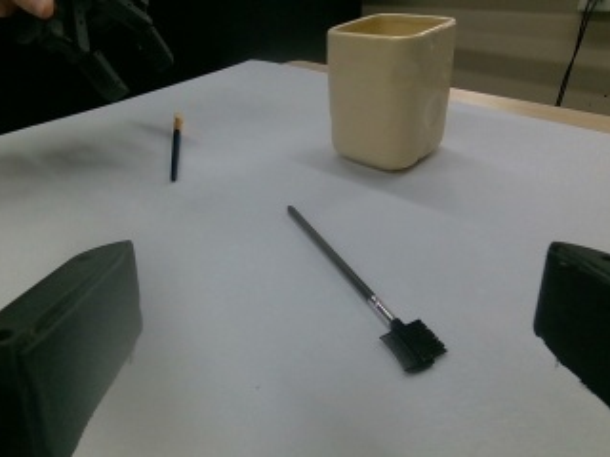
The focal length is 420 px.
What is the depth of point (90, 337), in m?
0.069
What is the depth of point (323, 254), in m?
0.274
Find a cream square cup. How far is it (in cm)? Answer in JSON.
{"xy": [389, 50], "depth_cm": 29.2}
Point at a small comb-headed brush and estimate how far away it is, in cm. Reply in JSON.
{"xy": [412, 341], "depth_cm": 20.6}
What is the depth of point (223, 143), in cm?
43.5
